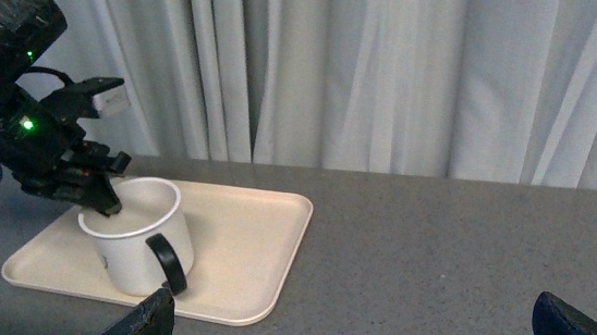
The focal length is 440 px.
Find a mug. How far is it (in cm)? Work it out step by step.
Pixel: (142, 242)
Endpoints: (96, 248), (187, 229)
Span in pixels = sqrt((187 - 96)^2 + (248 - 229)^2) = 93 px
Actual span: about 8.5 cm
Depth = focal length * actual span / span in pixels = 440 * 8.5 / 93 = 40.2 cm
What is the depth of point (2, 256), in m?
0.50
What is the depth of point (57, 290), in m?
0.44
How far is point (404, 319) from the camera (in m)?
0.41
